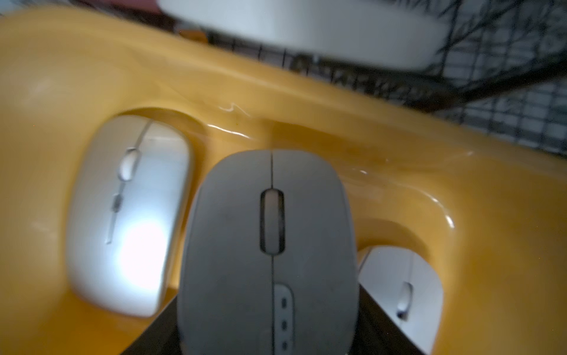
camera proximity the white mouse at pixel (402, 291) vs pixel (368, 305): pixel (368, 305)
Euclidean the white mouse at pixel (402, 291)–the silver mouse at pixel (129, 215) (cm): 14.9
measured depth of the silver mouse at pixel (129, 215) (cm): 9.7
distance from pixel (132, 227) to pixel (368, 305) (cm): 10.7
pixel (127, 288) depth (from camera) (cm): 10.5
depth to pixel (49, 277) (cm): 10.3
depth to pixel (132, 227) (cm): 9.8
